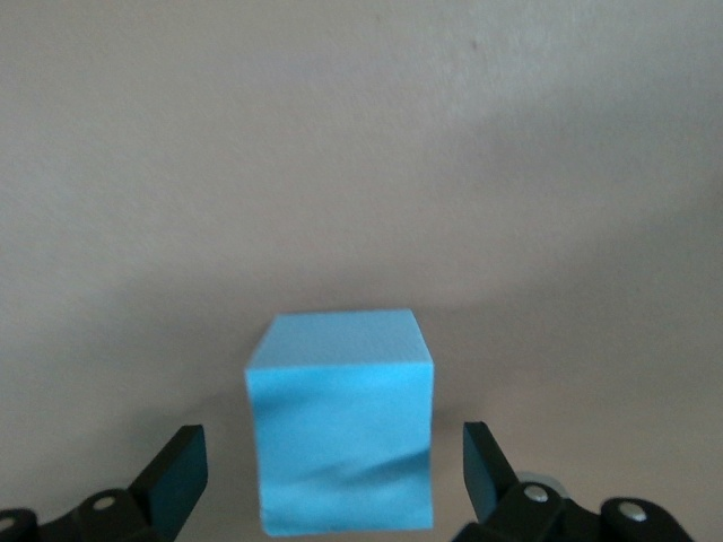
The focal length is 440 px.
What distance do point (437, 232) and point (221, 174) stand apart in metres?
0.091

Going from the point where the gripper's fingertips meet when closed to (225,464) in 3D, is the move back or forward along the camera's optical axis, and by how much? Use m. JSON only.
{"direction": "forward", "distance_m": 0.032}

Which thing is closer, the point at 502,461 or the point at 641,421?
the point at 502,461

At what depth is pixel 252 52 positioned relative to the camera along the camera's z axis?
16.7 centimetres

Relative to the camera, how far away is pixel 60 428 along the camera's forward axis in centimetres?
19.2

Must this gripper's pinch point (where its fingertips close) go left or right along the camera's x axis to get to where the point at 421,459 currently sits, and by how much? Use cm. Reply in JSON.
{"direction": "right", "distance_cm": 2.8}

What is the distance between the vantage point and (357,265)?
0.184 metres

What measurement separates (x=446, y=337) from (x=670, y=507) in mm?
142

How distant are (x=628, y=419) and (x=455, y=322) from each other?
9.6cm

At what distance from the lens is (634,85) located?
173 millimetres

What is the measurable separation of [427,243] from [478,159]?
0.130 feet

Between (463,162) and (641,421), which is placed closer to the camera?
(463,162)

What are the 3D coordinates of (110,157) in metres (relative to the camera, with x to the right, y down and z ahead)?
(-0.101, -0.046, 0.172)

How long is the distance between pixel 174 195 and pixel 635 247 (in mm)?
194

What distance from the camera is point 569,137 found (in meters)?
0.176

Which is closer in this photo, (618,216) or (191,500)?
(191,500)

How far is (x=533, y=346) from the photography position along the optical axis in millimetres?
193

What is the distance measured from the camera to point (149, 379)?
0.624 feet

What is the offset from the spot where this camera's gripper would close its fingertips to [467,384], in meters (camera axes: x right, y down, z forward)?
(0.057, -0.010, 0.032)

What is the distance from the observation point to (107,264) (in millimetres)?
180

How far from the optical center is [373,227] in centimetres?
18.1

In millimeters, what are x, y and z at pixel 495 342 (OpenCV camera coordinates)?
(58, 31, 193)

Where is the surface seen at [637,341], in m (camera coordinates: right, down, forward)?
(0.122, 0.031, 0.194)

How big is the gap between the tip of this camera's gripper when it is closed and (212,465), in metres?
0.070

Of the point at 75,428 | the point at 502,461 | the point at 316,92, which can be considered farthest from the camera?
the point at 75,428

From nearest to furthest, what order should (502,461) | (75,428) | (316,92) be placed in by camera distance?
(502,461) → (316,92) → (75,428)

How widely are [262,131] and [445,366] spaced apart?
0.126 m
